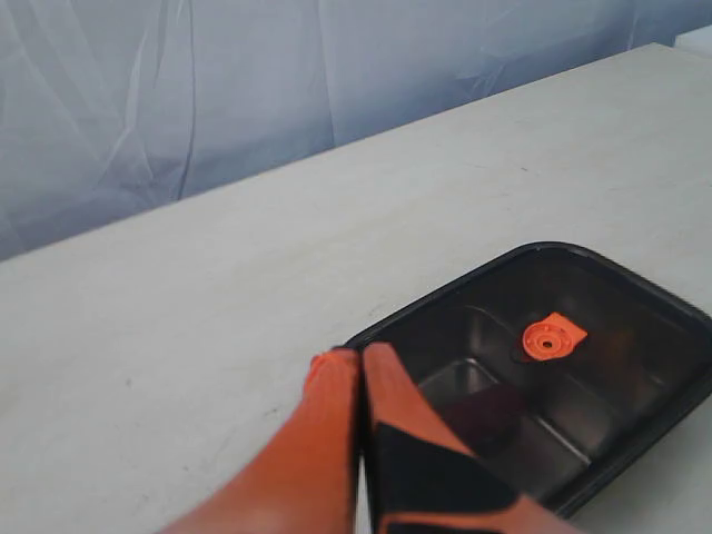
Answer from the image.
Taking depth into account, what's the distance between the spot at (x=423, y=162) and the lid @ (x=633, y=323)? Roughly is fine.
32 cm.
Is the spot at (x=27, y=169) less than 30 cm from the camera? Reply YES or NO.
NO.
Under 20 cm from the camera, the lid @ (x=633, y=323)? Reply YES or NO.
NO.
checking depth order, the spot at (x=404, y=413) or the sausage @ (x=488, y=408) nearer the camera?
The spot at (x=404, y=413).
